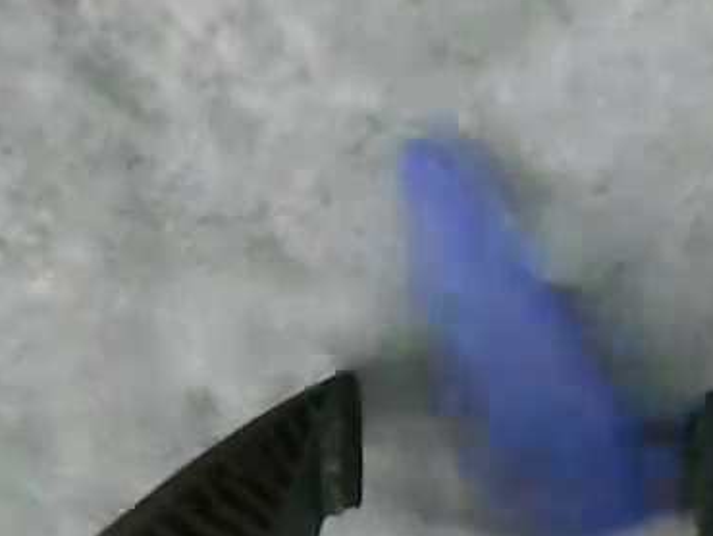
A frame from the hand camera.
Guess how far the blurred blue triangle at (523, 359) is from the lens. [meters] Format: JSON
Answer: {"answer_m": 0.114}
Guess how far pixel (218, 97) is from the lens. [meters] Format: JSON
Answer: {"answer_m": 0.103}
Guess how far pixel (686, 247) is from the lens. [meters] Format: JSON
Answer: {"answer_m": 0.106}
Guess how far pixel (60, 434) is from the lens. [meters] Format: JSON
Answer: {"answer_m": 0.126}
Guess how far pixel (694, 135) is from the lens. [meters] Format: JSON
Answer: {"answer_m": 0.100}
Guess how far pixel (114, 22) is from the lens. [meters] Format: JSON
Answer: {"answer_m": 0.100}
